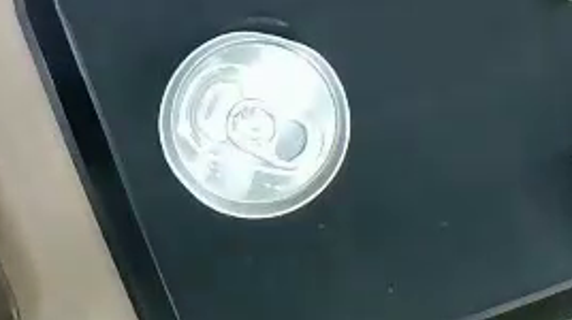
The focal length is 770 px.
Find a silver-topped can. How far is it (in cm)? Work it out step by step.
Position in the image: (255, 120)
Endpoints: (161, 124), (348, 124)
Apparent span = 348 - 161 = 187 px
Real span ≈ 5.1 cm
Depth = focal length · real span / apparent span = 770 · 5.1 / 187 = 21.0 cm
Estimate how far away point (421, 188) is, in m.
0.328
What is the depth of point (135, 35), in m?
0.317
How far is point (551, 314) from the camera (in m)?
0.336
